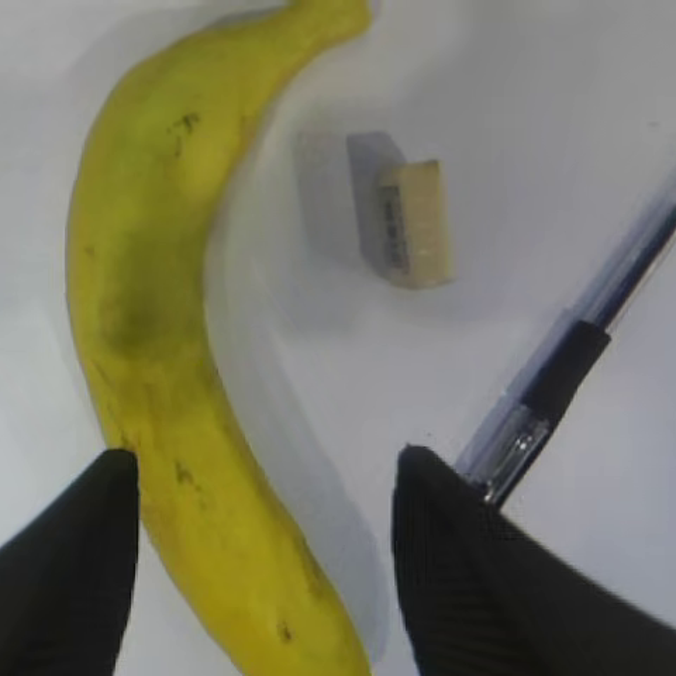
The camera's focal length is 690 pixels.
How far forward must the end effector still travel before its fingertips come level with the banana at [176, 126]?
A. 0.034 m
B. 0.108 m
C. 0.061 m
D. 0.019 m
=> C. 0.061 m
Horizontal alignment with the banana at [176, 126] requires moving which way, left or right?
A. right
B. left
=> B. left
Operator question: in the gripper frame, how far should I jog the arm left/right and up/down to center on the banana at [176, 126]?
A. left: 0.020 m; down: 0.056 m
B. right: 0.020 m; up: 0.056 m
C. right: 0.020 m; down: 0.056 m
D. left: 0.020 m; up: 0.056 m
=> D. left: 0.020 m; up: 0.056 m
